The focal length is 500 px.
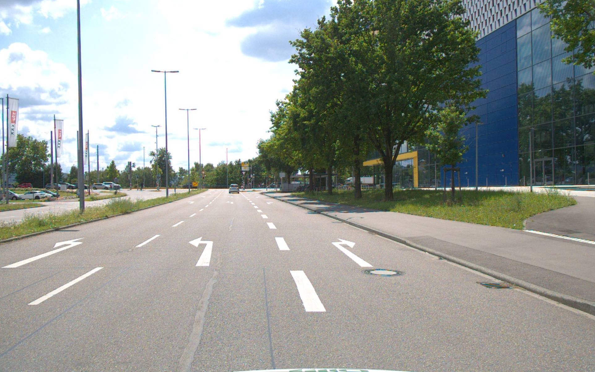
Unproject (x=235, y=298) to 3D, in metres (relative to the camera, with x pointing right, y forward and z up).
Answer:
(-0.87, 7.00, -1.49)

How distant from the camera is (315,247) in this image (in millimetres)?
12781

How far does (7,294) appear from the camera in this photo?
23.3 feet

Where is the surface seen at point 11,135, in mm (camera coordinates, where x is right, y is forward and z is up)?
(-31187, 54942, 5296)

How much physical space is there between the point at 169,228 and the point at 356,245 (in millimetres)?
7565

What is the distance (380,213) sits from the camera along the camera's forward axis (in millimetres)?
24347

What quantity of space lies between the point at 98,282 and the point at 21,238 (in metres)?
7.36

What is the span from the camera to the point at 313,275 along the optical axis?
8.57m

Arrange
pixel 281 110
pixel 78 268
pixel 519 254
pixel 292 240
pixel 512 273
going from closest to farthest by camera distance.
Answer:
pixel 512 273
pixel 78 268
pixel 519 254
pixel 292 240
pixel 281 110

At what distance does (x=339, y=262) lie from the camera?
10315 millimetres

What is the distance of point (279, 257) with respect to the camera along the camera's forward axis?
10997 millimetres

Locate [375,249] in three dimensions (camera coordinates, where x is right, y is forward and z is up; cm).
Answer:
(194, 1251, -151)

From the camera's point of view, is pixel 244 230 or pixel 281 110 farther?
pixel 281 110

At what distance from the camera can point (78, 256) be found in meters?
10.8

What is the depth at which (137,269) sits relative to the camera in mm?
9105

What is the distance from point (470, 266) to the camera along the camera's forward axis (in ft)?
32.1

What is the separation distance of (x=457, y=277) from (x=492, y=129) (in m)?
47.0

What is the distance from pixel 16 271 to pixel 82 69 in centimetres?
1567

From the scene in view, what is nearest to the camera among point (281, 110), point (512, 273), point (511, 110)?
point (512, 273)

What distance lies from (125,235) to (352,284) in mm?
9688

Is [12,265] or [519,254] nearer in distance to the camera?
[12,265]

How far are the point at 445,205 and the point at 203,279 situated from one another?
17.7 metres

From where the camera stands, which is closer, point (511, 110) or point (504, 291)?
point (504, 291)
